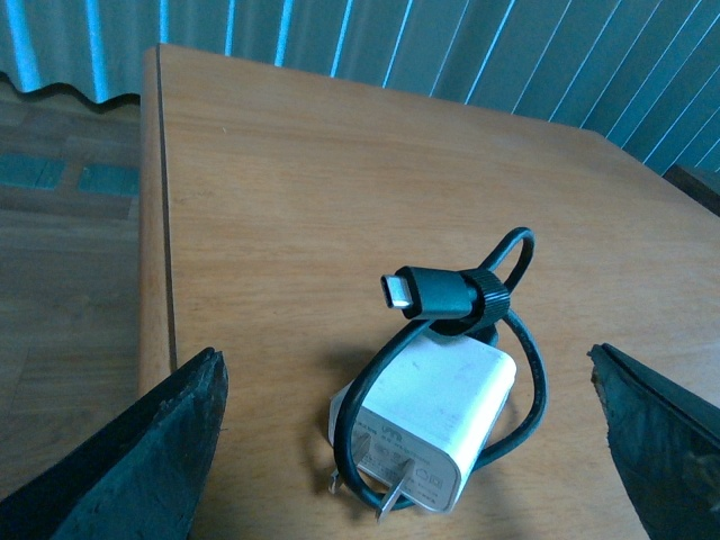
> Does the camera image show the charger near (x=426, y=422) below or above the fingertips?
below
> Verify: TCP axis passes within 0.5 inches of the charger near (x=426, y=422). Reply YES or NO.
NO
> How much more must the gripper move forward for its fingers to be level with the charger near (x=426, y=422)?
0.5 centimeters
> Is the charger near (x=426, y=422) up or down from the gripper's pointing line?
down
